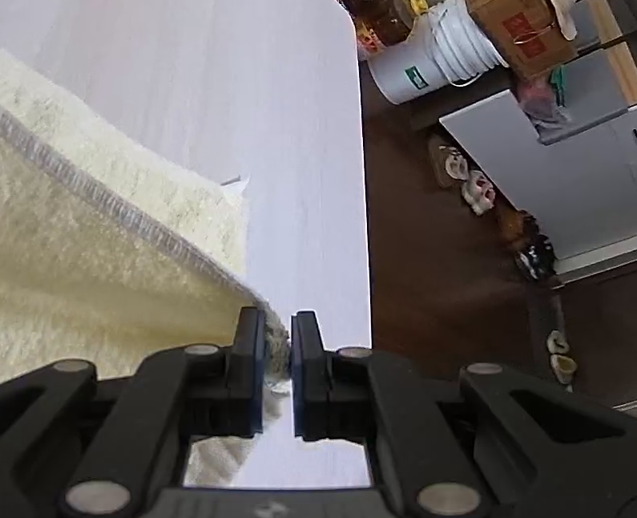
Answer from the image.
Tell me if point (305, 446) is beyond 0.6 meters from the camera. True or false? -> false
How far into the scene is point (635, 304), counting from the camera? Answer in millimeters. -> Somewhere near 3087 millimeters.
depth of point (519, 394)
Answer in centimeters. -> It's 8.1 centimeters away.
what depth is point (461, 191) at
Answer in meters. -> I'd say 2.524 meters.
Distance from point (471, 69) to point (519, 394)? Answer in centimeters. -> ~209.4 centimeters
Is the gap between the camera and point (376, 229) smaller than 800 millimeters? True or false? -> false
